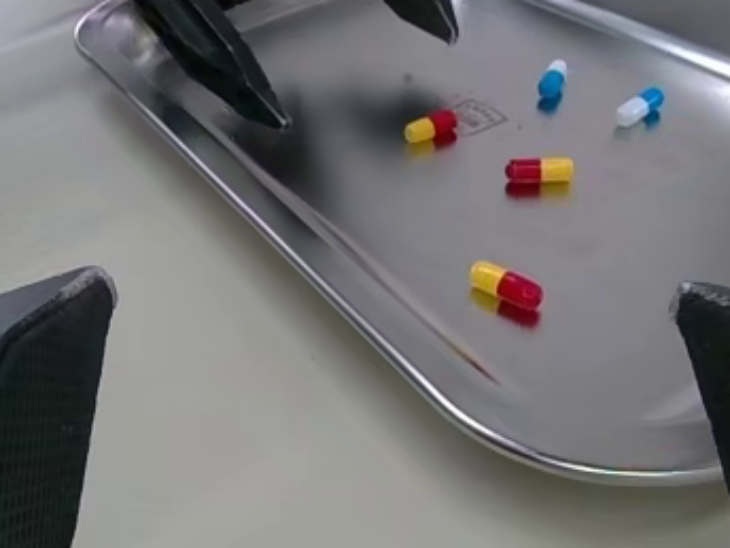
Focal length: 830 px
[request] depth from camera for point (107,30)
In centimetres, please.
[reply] 32.8
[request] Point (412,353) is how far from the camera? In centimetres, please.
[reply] 17.9
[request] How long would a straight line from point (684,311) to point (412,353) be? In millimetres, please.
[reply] 81
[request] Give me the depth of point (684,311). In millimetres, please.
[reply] 104
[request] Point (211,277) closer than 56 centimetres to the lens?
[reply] Yes
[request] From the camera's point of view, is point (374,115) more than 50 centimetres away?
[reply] No
